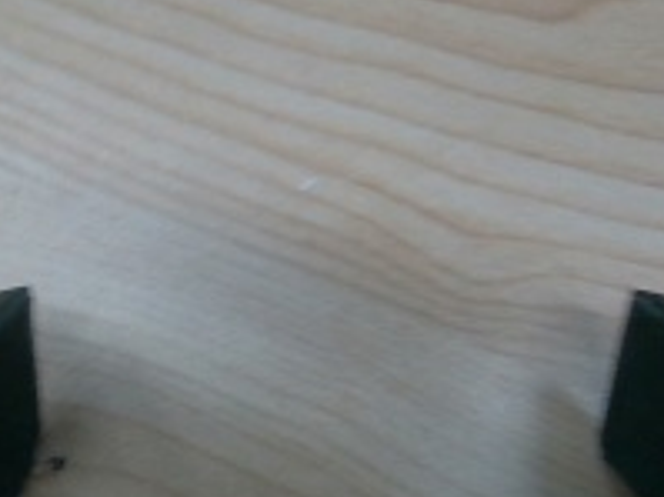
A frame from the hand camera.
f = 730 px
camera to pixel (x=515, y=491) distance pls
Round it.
0.10 metres.

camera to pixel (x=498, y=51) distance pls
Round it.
0.14 metres.

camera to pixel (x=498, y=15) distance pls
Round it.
0.15 metres.

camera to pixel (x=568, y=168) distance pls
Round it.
0.13 metres.

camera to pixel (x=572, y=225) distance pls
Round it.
0.12 metres.

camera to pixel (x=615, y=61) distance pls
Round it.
0.14 metres.

